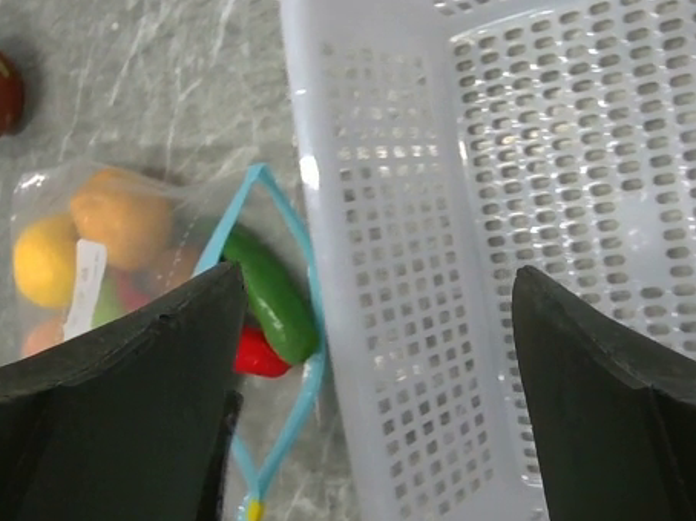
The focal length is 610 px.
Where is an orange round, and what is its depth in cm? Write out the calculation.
Location: (118, 212)
Edge pixels: (87, 180), (158, 252)
Span in the image = sqrt((158 - 87)^2 + (252 - 180)^2) = 101 px
Real span: about 7.8 cm
Depth = focal length * real span / span in the image = 610 * 7.8 / 101 = 47.1 cm
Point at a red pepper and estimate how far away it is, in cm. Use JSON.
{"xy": [258, 360], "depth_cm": 41.0}
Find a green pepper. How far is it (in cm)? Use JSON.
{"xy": [282, 311], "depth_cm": 40.0}
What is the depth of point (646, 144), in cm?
30.9
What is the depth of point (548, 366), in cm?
11.3
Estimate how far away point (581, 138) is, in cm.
32.4
